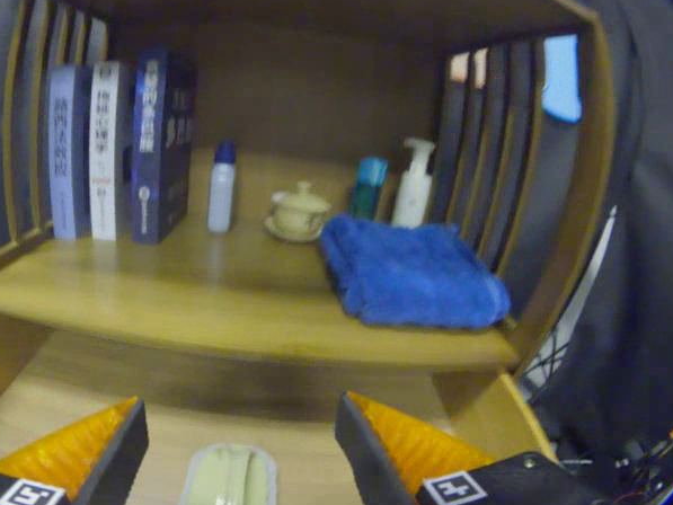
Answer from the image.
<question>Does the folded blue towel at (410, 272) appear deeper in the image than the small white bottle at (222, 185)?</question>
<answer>No.</answer>
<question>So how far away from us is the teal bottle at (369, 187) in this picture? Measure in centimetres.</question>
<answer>48.3 centimetres.</answer>
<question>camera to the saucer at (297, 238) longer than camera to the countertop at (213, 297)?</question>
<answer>Yes.</answer>
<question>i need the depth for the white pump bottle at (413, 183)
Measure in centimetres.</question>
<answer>50.1 centimetres.</answer>
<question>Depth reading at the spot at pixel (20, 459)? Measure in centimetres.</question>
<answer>6.1 centimetres.</answer>
